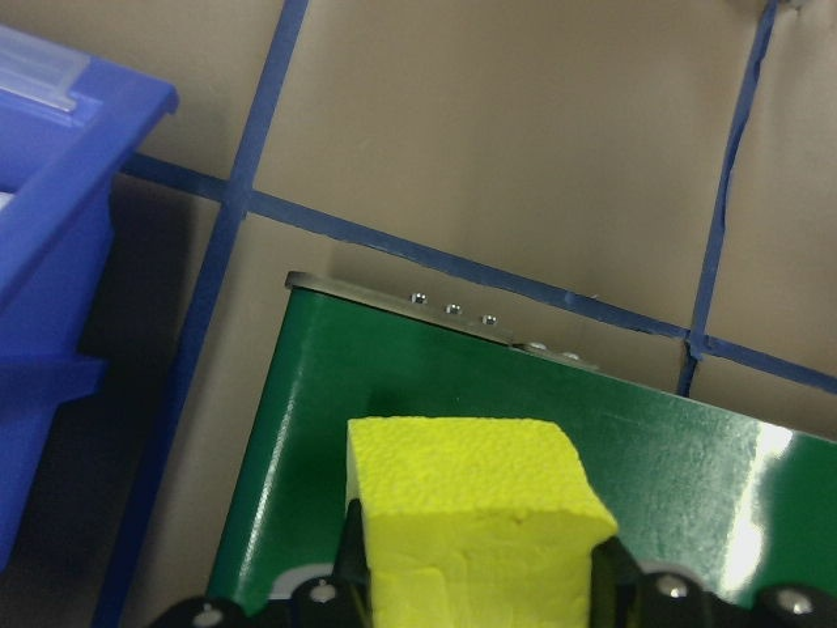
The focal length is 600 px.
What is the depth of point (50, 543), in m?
0.24
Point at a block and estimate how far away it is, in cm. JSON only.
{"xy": [476, 523], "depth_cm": 13.2}
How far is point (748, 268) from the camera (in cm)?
33.0
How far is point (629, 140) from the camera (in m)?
0.32
